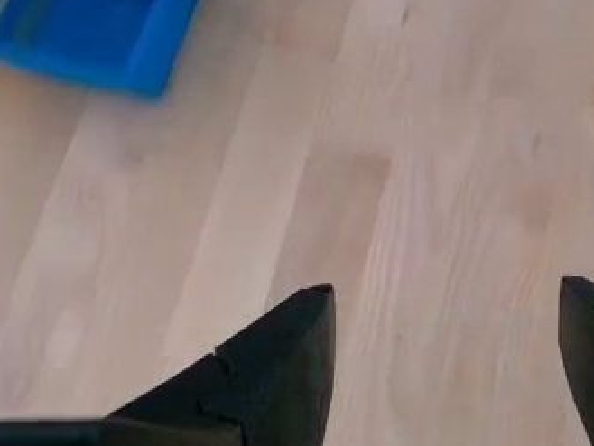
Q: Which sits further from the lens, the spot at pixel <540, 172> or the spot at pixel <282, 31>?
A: The spot at pixel <282, 31>.
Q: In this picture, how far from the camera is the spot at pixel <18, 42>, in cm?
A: 37.3 cm.
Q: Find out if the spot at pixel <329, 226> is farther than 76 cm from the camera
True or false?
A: False.
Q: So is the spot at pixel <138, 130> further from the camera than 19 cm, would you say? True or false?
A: True.
